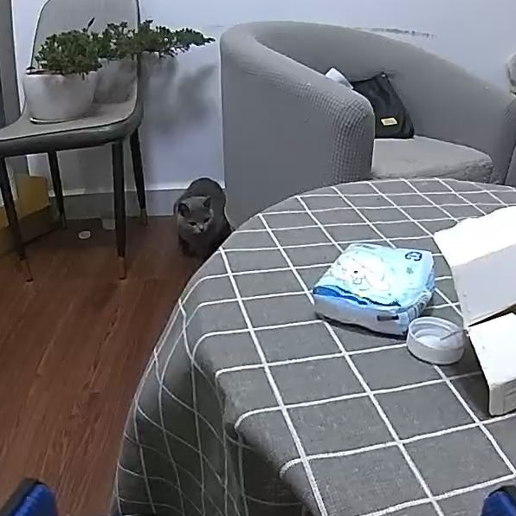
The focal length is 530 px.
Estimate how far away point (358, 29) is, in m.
1.49
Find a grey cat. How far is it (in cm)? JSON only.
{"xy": [202, 214], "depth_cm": 148.4}
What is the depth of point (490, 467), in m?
0.20
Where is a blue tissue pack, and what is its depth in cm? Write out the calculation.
Location: (377, 283)
Edges: (326, 272), (431, 301)
Size in the image = √((431 - 326)² + (301 - 272)²) = 109 px
Actual size ≈ 6.1 cm
Distance = focal length × actual size / size in the image = 530 × 6.1 / 109 = 29.7 cm
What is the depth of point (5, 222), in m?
1.58
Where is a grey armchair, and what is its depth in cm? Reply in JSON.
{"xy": [338, 119], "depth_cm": 91.7}
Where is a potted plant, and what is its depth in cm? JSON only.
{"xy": [74, 110], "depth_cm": 131.8}
